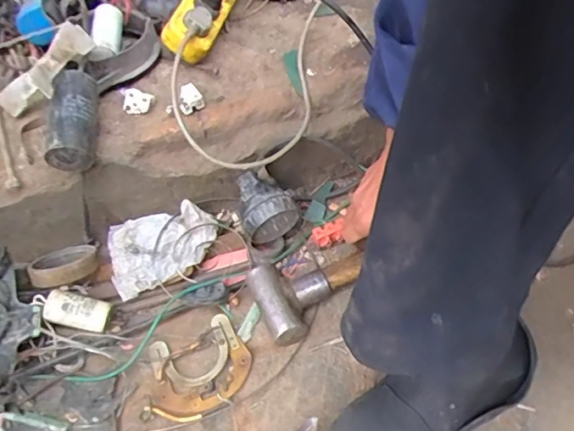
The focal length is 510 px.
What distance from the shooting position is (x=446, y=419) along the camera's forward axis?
363mm

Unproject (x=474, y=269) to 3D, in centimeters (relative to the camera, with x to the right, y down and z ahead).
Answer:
(9.8, 2.8, 26.8)

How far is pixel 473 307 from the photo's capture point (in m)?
0.288

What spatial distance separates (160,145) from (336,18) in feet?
0.953

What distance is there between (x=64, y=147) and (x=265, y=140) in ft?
0.756

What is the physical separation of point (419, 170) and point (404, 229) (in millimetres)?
30

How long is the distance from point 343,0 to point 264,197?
1.097 ft

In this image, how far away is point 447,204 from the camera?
23.6cm

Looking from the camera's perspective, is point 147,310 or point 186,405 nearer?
point 186,405

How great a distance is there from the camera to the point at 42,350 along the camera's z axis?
57.4 centimetres

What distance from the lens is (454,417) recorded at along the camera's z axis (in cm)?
36.5

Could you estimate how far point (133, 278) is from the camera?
2.019 feet

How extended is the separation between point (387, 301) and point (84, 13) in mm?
654

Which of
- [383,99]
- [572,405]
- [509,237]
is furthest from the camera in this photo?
[572,405]

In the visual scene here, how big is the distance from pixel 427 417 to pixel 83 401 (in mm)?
380

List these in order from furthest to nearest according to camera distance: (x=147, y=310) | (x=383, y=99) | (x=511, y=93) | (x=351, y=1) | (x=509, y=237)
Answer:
(x=351, y=1) > (x=147, y=310) > (x=383, y=99) > (x=509, y=237) > (x=511, y=93)

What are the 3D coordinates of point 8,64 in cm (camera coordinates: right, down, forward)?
(-37.7, -20.5, 69.7)

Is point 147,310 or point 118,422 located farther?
point 147,310

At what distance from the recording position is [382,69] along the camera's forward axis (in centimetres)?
45.8

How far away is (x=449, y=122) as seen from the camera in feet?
0.713

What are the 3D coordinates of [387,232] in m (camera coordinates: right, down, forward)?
(0.049, 0.008, 0.251)

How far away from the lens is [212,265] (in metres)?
0.638

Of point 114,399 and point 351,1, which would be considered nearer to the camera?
point 114,399
